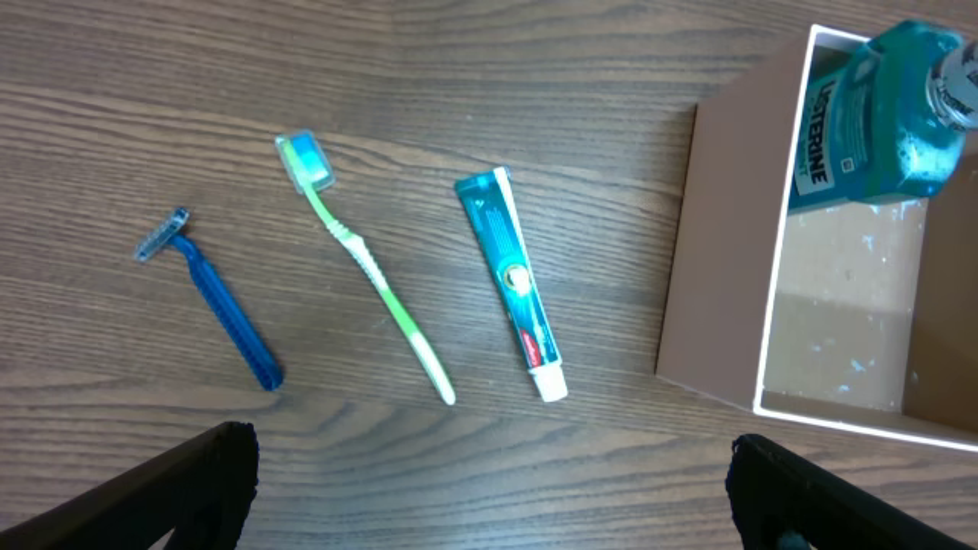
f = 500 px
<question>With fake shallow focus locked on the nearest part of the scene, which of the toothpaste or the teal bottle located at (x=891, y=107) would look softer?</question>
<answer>The toothpaste.</answer>
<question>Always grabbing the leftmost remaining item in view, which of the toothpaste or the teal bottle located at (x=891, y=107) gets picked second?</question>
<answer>The teal bottle.</answer>
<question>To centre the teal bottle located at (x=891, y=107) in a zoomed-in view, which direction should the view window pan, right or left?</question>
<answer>Right.</answer>
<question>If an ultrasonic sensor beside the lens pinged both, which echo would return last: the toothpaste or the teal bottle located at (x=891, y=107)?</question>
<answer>The toothpaste.</answer>
